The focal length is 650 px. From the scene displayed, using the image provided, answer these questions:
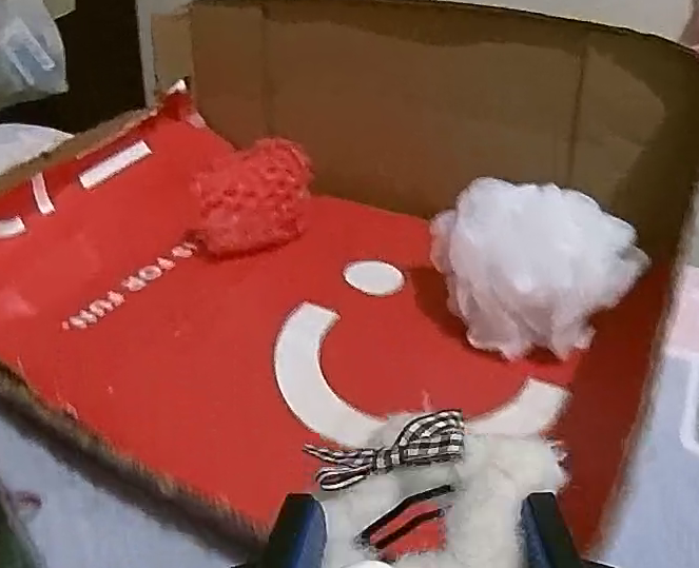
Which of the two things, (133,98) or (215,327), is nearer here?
(215,327)

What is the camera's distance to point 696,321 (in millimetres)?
315

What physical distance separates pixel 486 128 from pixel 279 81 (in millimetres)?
146

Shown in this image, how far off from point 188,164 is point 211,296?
0.142 metres

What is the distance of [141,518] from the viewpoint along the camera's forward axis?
222mm

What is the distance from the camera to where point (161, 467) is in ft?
0.781

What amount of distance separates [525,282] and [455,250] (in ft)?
0.120

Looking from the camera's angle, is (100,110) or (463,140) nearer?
(463,140)

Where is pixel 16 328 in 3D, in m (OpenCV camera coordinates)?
(-0.182, 0.020, 0.321)

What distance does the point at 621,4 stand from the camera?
1.031 metres

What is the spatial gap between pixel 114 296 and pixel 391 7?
0.746ft

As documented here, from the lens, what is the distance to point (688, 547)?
198 mm

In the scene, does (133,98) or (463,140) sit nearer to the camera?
(463,140)

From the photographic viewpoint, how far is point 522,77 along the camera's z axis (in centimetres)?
33.8

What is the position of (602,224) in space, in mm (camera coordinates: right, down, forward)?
(114, -29, 281)

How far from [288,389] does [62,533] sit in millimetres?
113

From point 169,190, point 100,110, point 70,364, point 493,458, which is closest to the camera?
point 493,458

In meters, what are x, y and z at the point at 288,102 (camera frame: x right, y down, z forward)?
(-0.043, -0.123, 0.429)

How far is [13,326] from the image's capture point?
323mm

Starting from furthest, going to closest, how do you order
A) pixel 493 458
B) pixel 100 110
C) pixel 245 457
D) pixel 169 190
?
1. pixel 100 110
2. pixel 169 190
3. pixel 245 457
4. pixel 493 458

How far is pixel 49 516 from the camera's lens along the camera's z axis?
8.73 inches

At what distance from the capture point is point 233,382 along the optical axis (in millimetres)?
282

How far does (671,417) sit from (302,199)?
23.6 centimetres
